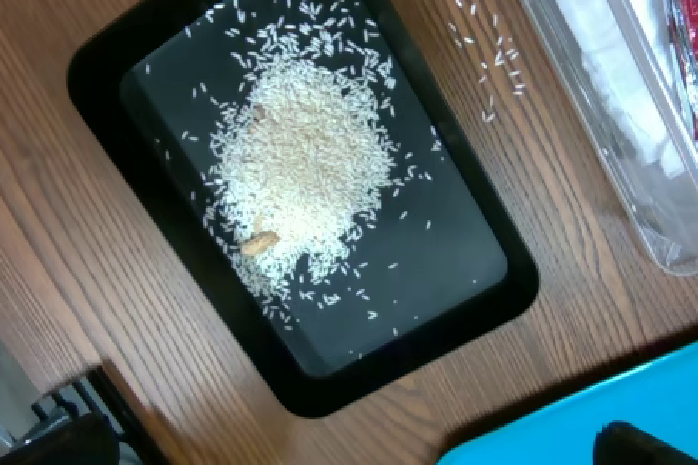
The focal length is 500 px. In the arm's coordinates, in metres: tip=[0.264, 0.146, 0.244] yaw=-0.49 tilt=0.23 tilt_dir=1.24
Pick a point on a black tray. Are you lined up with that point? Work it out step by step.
Black tray: at (459, 287)
Where the gripper would land: (372, 231)
Offset right in the image ≈ 0.061 m
Offset up in the image ≈ -0.038 m
Image right, in the arm's axes = (cos(yaw), sin(yaw)) = (cos(-0.49), sin(-0.49)) = (0.882, -0.471)
Image up, in the arm's axes = (-sin(yaw), cos(yaw)) = (0.471, 0.882)
Move = offset right * image right + offset up * image up = 0.061 * (0.882, -0.471) + (-0.038) * (0.471, 0.882) = (0.036, -0.062) m
Target = tip + move = (0.264, 0.146) + (0.036, -0.062) = (0.300, 0.084) m
Distance to move = sqrt(0.036^2 + (-0.062)^2) = 0.072 m
Lined up (within 0.02 m)? 0.072 >= 0.02, so no
